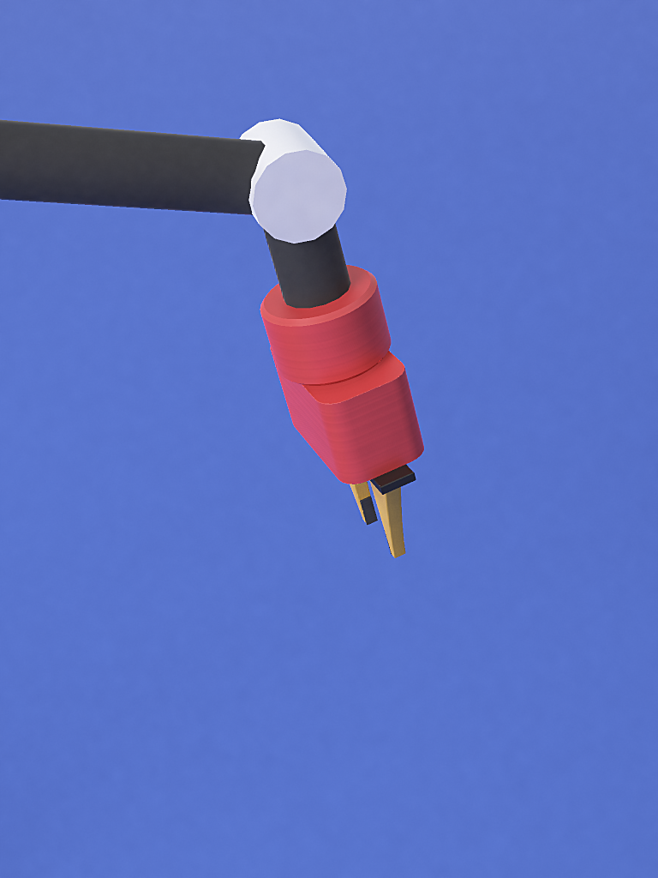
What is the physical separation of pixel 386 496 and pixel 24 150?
11.41 inches

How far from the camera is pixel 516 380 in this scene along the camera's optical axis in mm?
1756

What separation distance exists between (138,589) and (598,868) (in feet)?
1.874

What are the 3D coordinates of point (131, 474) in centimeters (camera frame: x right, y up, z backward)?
(-23.4, -4.2, -162.6)

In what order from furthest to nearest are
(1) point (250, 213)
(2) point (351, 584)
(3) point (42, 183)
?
(2) point (351, 584)
(1) point (250, 213)
(3) point (42, 183)

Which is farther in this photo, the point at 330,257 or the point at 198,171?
the point at 330,257

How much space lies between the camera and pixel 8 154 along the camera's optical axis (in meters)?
0.688

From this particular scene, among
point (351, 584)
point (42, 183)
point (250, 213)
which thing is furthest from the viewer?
point (351, 584)

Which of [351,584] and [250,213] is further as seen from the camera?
[351,584]

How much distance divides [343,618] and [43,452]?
51.0 centimetres

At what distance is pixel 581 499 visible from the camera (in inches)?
59.73

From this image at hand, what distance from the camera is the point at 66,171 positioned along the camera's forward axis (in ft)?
2.296

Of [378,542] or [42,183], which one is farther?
[378,542]

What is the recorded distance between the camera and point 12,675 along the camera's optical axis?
4.359 feet

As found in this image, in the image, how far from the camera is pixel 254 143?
2.429 feet

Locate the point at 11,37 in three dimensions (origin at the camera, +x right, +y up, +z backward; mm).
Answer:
(-790, 999, -3412)

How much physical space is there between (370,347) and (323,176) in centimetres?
10.7

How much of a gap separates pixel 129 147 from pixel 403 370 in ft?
0.653

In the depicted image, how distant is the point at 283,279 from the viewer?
0.777 meters

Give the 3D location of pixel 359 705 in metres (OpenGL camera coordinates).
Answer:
(0.028, -0.244, -1.259)

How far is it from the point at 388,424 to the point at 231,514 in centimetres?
76.7

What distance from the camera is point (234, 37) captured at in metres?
3.267

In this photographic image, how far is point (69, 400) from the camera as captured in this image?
1791 millimetres
